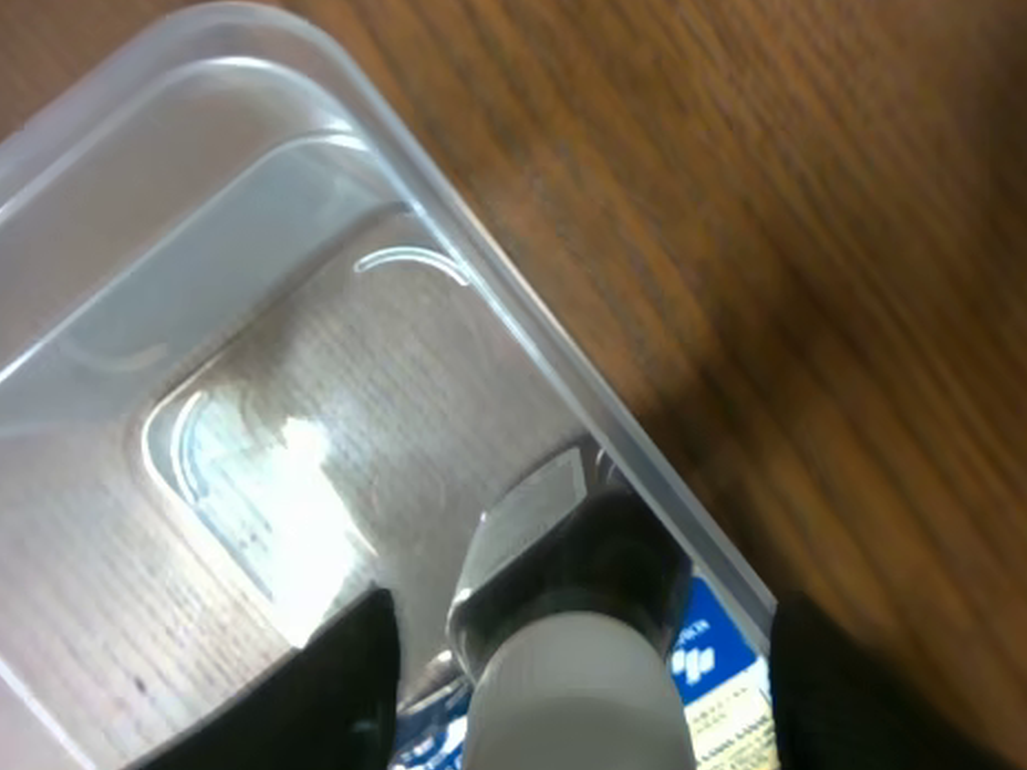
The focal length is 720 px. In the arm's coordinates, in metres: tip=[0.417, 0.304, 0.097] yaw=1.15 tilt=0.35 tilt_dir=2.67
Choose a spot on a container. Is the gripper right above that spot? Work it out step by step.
Container: at (215, 321)
Where the gripper would land: (581, 600)
Gap right in the picture ≈ -0.101 m
Gap up in the picture ≈ 0.044 m
Picture right, in the arm's axes = (cos(yaw), sin(yaw)) = (cos(1.15), sin(1.15)) = (0.408, 0.913)
Picture up, in the arm's axes = (-sin(yaw), cos(yaw)) = (-0.913, 0.408)
Move = gap right × picture right + gap up × picture up = -0.101 × (0.408, 0.913) + 0.044 × (-0.913, 0.408) = (-0.081, -0.074) m
New position = tip + move = (0.417, 0.304) + (-0.081, -0.074) = (0.336, 0.230) m
Distance to move = √((-0.081)² + (-0.074)²) = 0.110 m
Lined up (within 0.02 m)? 0.110 ≥ 0.02, so no
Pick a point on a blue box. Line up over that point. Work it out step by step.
Blue box: at (713, 651)
Where the gripper would land: (581, 600)
Gap right in the picture ≈ 0.032 m
Gap up in the picture ≈ -0.036 m
Picture right, in the arm's axes = (cos(yaw), sin(yaw)) = (cos(1.15), sin(1.15)) = (0.408, 0.913)
Picture up, in the arm's axes = (-sin(yaw), cos(yaw)) = (-0.913, 0.408)
Move = gap right × picture right + gap up × picture up = 0.032 × (0.408, 0.913) + (-0.036) × (-0.913, 0.408) = (0.046, 0.015) m
New position = tip + move = (0.417, 0.304) + (0.046, 0.015) = (0.463, 0.319) m
Distance to move = √(0.046² + 0.015²) = 0.048 m
Lined up already (within 0.02 m)? 0.048 ≥ 0.02, so no
